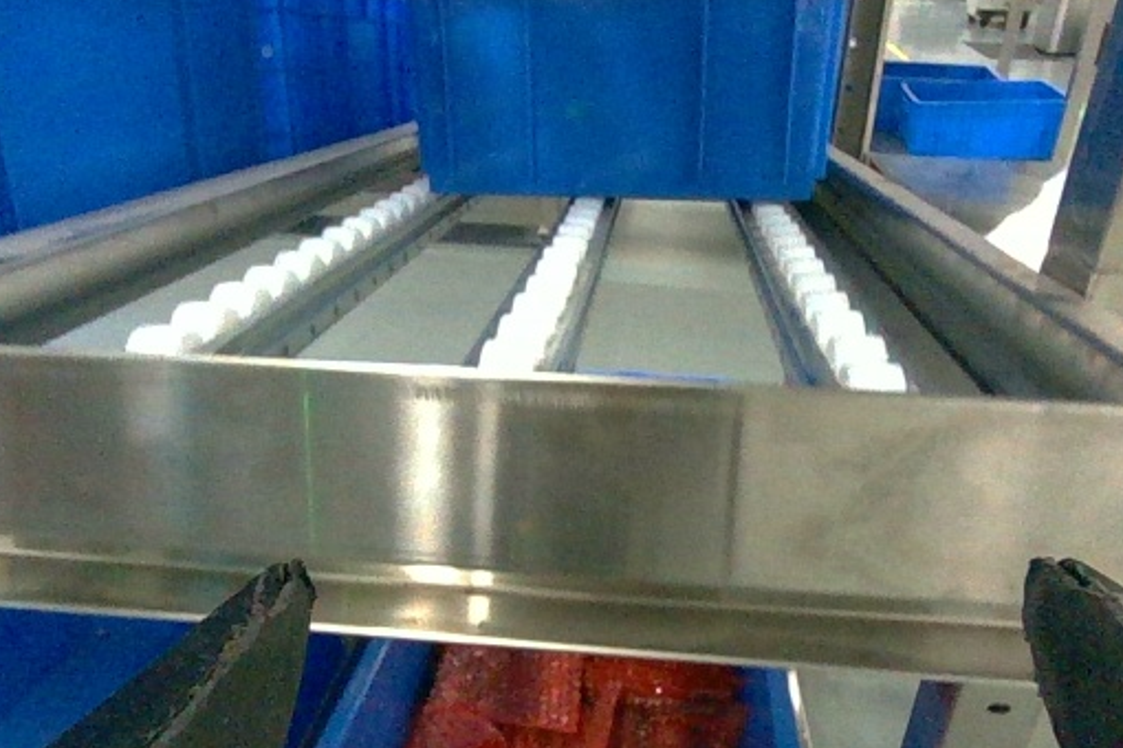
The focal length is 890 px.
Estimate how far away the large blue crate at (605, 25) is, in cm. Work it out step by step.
True span ≈ 32.4 cm
Opposite edges: (415, 25), (844, 25)
Span in the image = 844 − 415 = 429 px
Depth = focal length × true span ÷ span in the image = 890 × 32.4 ÷ 429 = 67.2 cm
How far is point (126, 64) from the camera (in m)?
0.550
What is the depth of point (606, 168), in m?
0.715
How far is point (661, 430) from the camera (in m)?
0.268
